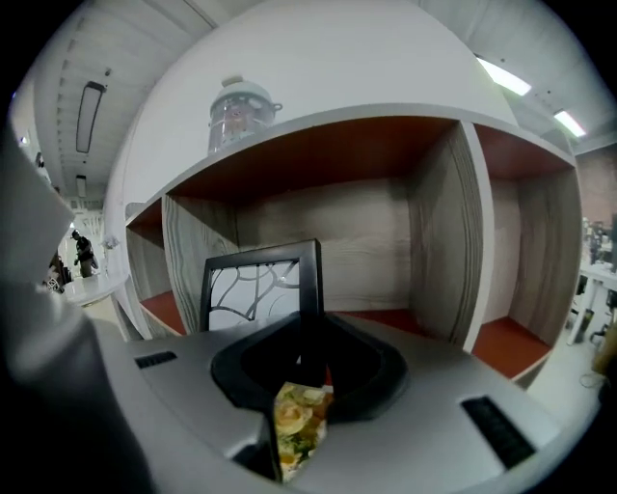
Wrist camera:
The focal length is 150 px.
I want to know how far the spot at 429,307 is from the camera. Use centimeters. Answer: Approximately 13.6 cm.
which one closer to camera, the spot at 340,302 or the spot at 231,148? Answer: The spot at 231,148.
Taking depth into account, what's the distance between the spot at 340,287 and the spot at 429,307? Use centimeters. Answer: Approximately 12.6 cm.
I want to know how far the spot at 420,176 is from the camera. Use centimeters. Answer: Approximately 13.6 cm.
